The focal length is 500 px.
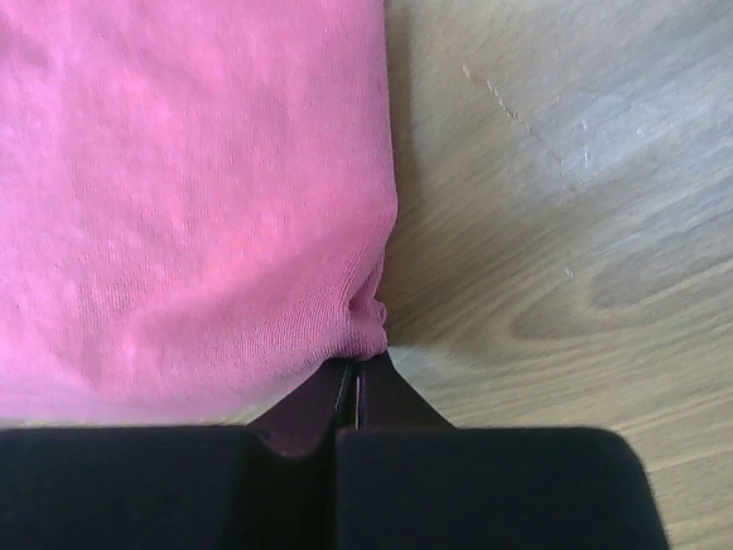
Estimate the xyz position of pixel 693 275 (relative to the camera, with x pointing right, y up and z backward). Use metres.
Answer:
(0.085, 0.000, -0.125)

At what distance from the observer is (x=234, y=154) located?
0.132m

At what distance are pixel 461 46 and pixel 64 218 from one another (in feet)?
0.411

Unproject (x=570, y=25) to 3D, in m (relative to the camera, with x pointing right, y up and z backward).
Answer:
(0.045, 0.055, -0.107)

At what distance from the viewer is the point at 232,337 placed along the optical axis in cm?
14.4

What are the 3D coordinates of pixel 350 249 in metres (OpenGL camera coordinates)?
(-0.004, 0.007, -0.130)

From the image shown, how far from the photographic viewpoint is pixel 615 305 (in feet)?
0.435

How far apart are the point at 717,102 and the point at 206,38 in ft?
0.395

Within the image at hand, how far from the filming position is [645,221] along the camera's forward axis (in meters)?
0.121

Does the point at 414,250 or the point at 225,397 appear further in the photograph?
the point at 225,397

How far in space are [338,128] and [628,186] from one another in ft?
0.239

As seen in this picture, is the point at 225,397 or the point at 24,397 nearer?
the point at 225,397

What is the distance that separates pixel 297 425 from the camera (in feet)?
0.264

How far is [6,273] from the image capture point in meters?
0.162

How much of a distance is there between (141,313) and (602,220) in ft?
0.442

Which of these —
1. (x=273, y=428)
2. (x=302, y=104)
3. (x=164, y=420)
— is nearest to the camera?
(x=273, y=428)

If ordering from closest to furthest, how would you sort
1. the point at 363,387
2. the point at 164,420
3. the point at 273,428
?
the point at 273,428
the point at 363,387
the point at 164,420

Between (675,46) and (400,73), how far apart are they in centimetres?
6.1

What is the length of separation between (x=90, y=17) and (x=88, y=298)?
0.265 ft

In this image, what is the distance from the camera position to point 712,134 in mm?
110

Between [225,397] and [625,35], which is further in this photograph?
[225,397]

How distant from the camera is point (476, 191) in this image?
127 mm

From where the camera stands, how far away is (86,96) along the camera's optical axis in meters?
0.135
